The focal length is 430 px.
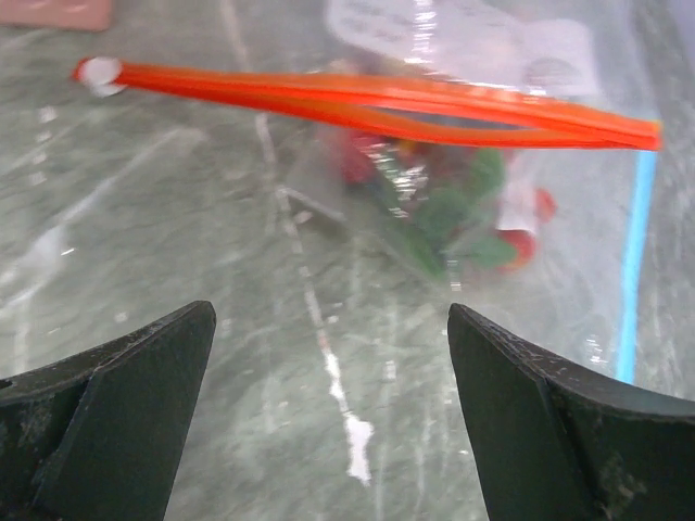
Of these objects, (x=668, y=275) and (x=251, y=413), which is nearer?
(x=251, y=413)

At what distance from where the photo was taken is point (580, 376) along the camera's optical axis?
0.083 metres

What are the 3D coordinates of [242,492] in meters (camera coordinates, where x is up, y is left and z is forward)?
(-0.109, 0.049, 0.200)

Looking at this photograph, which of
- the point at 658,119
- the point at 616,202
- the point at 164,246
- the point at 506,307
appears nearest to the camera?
the point at 164,246

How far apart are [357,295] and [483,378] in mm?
140

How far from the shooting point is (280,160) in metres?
0.241

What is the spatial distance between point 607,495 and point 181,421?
0.341 ft

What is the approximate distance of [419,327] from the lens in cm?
26.5

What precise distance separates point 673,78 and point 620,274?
0.307 metres

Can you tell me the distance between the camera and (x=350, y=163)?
258 mm

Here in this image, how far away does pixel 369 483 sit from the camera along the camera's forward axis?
0.230 metres

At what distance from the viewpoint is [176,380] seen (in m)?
0.116

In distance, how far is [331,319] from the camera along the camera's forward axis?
0.238 m

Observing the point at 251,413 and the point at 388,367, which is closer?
the point at 251,413

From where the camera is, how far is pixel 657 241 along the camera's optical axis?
1.386 ft

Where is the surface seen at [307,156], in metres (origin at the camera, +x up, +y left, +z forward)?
(0.063, 0.023, 0.250)

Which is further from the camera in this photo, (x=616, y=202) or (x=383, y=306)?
(x=616, y=202)

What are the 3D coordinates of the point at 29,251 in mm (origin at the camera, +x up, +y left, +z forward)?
(5, 134, 178)

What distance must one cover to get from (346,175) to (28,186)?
0.159 meters

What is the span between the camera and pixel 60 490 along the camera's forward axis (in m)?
0.068

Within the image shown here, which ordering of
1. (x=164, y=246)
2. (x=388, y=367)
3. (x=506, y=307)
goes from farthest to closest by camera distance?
1. (x=506, y=307)
2. (x=388, y=367)
3. (x=164, y=246)

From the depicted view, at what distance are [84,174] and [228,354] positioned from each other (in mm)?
107
